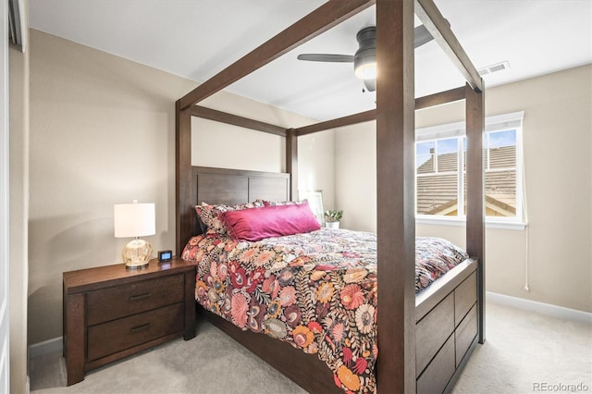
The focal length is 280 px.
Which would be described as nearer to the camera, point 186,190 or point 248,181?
point 186,190

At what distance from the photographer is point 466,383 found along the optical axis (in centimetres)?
182

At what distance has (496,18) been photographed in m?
2.03

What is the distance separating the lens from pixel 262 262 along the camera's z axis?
76.3 inches

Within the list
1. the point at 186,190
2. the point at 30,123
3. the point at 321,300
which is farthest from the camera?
the point at 186,190

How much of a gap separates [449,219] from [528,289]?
1077 millimetres

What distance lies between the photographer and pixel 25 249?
1.65 m

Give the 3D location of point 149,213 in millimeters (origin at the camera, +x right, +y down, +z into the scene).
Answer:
(-1186, 131, 2271)

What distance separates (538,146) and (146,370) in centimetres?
417

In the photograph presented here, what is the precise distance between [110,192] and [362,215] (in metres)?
3.44

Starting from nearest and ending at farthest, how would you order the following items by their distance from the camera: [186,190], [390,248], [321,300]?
1. [390,248]
2. [321,300]
3. [186,190]

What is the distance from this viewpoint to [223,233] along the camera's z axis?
2670 millimetres

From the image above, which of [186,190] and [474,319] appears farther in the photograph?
[186,190]

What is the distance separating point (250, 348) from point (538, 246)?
3.15 m

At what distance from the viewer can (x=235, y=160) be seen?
3.48 meters

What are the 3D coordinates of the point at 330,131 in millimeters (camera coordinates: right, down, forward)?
(605, -1138, 4898)

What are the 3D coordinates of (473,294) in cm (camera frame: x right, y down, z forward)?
(138, 76, 219)

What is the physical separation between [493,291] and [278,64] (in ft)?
11.5

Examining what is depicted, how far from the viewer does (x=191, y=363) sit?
205 centimetres

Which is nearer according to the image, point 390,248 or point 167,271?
point 390,248

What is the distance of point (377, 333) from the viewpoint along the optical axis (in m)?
1.25

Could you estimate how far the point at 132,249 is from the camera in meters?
2.27

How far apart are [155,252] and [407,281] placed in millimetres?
2439
